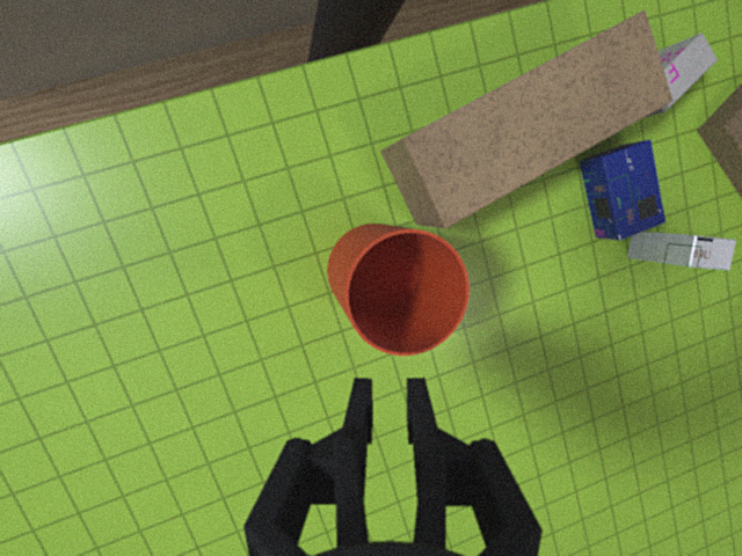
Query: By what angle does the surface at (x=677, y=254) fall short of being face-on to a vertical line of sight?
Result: 90 degrees.
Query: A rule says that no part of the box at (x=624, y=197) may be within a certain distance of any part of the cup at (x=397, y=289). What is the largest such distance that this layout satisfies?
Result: 0.14 m.
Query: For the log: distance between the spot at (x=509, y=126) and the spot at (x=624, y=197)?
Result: 0.12 m.
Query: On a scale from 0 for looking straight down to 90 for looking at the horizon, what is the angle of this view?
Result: 15 degrees.
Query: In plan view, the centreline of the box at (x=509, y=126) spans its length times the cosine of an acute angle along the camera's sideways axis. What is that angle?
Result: 28 degrees.
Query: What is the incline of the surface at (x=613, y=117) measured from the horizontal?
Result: 0 degrees.
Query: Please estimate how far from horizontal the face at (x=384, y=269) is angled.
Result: 0 degrees.
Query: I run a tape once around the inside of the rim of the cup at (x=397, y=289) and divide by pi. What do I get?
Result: 0.06 m.
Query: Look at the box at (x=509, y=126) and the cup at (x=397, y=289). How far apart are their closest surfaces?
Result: 0.01 m.
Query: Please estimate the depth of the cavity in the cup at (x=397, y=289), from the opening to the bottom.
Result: 0.08 m.
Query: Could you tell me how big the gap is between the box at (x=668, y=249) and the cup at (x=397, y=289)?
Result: 0.17 m.
